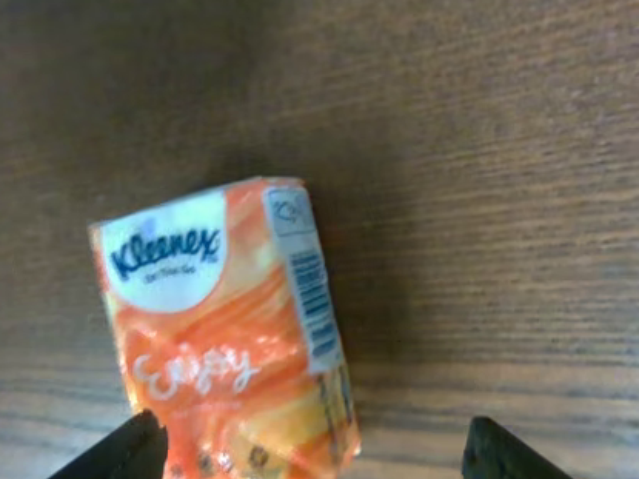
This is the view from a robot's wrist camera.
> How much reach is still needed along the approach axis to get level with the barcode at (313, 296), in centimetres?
3.2
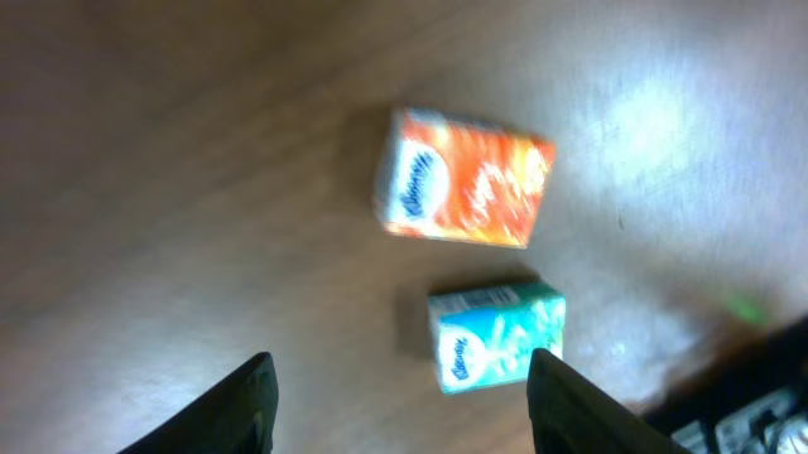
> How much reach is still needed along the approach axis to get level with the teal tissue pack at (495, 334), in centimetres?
10.4
